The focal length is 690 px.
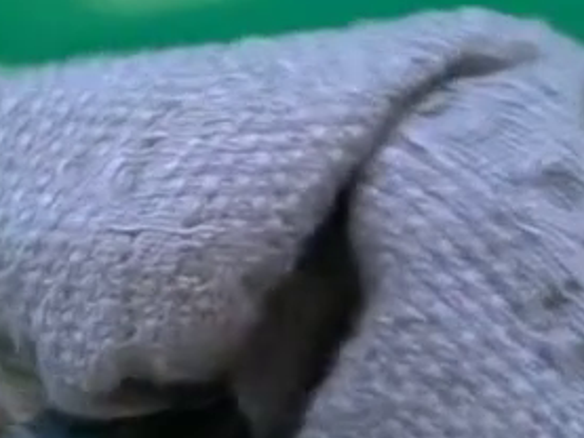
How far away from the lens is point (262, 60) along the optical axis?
0.239 feet

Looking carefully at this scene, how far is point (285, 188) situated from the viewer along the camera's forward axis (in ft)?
0.214

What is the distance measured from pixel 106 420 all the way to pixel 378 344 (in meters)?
0.033

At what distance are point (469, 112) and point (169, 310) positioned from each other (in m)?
0.035

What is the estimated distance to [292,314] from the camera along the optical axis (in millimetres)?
74

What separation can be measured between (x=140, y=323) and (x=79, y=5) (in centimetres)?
4.2

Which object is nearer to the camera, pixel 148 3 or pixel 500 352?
pixel 500 352

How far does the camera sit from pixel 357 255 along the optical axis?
69 mm

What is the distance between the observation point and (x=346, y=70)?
0.069m

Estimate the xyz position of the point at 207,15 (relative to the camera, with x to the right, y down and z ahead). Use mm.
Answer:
(-10, -25, 87)

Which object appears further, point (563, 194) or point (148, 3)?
point (148, 3)

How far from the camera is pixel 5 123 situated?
0.249 ft

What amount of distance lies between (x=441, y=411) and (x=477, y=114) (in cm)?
2.9

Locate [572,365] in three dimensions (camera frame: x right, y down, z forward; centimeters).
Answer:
(2.6, 1.3, 6.1)

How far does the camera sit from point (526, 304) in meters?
0.062

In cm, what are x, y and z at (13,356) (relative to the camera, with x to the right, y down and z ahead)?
(-3.2, 1.6, 7.9)

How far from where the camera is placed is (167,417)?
8.3 cm

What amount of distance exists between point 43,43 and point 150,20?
0.014 meters

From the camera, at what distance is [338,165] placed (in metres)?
0.066
